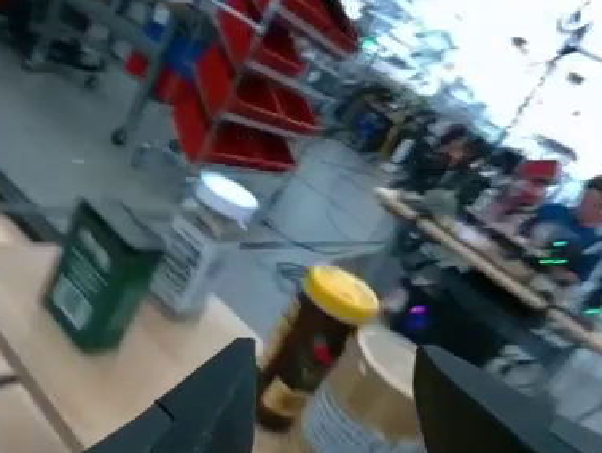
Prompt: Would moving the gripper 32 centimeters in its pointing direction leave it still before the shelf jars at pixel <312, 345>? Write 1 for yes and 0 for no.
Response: 0

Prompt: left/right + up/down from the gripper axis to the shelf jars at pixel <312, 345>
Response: right 0.3 centimeters, down 9.4 centimeters

